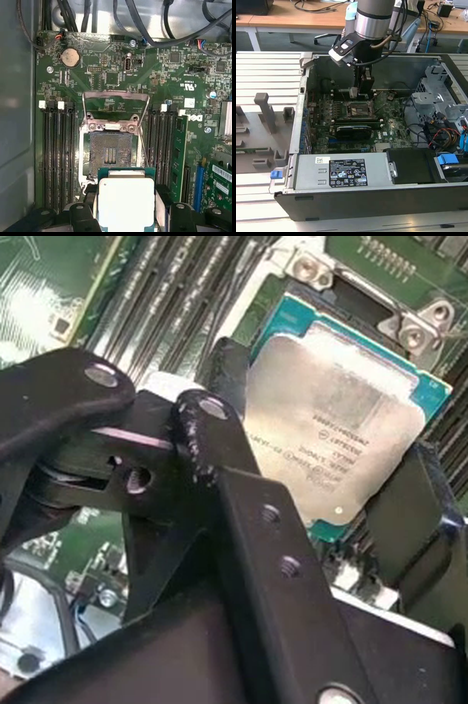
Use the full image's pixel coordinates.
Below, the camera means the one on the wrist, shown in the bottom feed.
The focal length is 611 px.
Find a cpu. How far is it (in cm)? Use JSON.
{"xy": [343, 430], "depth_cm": 14.2}
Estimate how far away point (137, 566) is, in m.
0.104
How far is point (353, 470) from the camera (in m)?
0.147
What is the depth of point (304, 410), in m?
0.139
